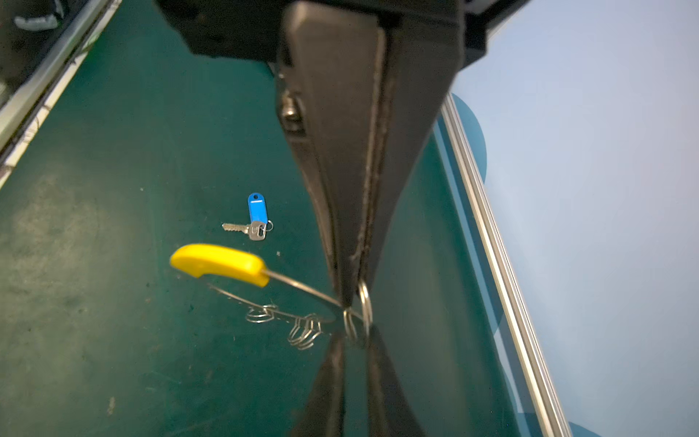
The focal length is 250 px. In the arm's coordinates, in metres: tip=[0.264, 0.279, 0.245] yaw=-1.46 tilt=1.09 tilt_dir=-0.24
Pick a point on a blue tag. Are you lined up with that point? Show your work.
Blue tag: at (256, 201)
Going straight down, the gripper lands at: (230, 347)
Error right in the picture ≈ -0.003 m
Error up in the picture ≈ 0.168 m
Picture right, in the arm's axes = (cos(yaw), sin(yaw)) = (cos(-1.46), sin(-1.46)) = (0.111, -0.994)
Picture up, in the arm's axes = (-sin(yaw), cos(yaw)) = (0.994, 0.111)
Move = error right × picture right + error up × picture up = -0.003 × (0.111, -0.994) + 0.168 × (0.994, 0.111) = (0.167, 0.022) m
Target = tip + move = (0.264, 0.279) + (0.167, 0.022) = (0.431, 0.301) m
Length of the move = √(0.167² + 0.022²) = 0.168 m
Lined up (within 0.02 m)? 0.168 ≥ 0.02, so no
